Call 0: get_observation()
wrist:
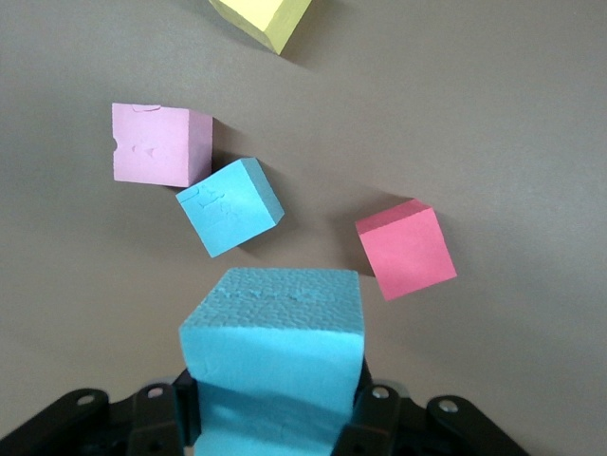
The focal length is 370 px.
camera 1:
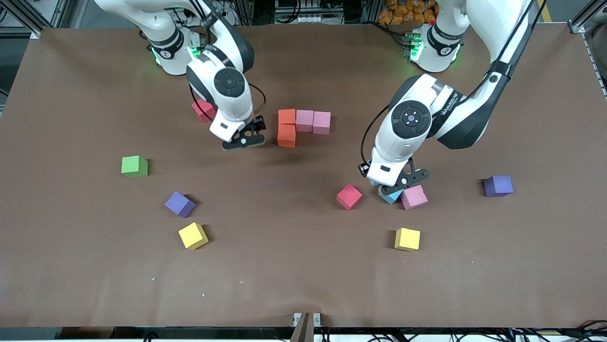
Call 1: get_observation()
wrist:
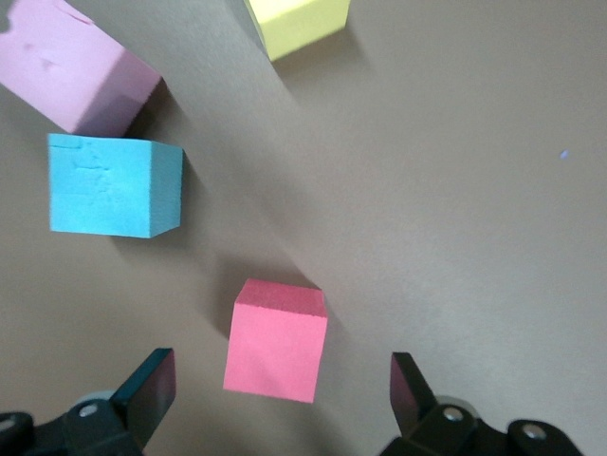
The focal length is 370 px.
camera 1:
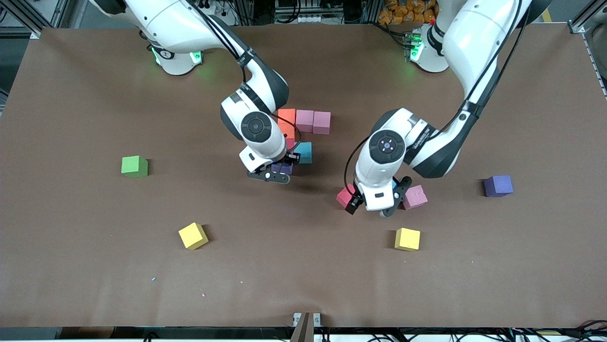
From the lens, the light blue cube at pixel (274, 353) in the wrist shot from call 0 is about 0.115 m away.
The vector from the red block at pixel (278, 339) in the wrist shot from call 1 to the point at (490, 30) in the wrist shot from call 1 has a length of 0.263 m.
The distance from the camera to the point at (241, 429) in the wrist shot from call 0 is 0.126 m.
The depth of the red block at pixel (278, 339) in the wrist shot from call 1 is 0.232 m.
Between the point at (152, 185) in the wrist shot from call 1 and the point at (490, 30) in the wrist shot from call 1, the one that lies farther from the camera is the point at (490, 30) in the wrist shot from call 1.
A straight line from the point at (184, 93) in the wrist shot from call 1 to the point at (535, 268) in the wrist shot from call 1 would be 0.300 m long.
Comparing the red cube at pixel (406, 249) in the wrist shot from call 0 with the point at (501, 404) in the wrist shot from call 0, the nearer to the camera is the red cube at pixel (406, 249) in the wrist shot from call 0.
